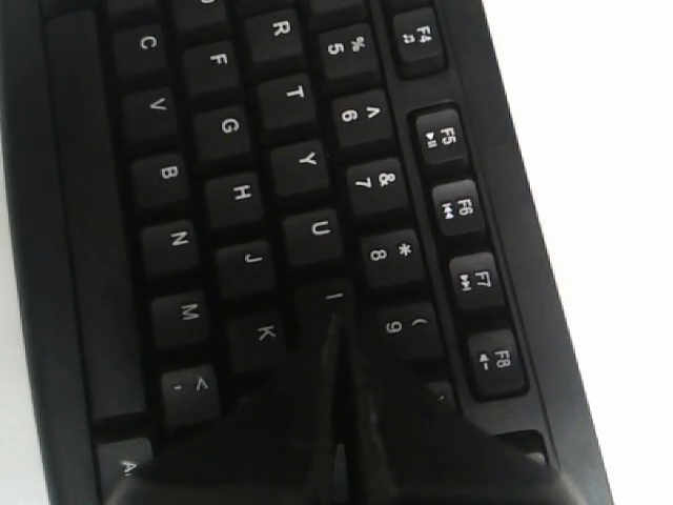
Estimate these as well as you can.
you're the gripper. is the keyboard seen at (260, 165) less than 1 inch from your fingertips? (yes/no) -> No.
